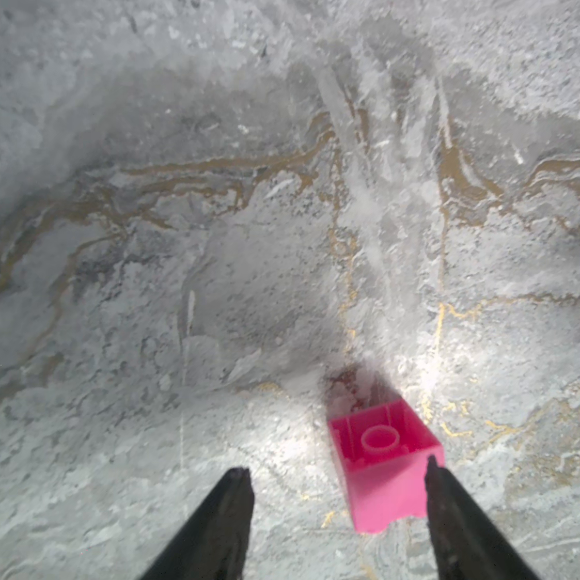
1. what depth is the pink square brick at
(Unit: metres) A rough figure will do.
0.11 m
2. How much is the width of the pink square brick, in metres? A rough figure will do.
0.03 m
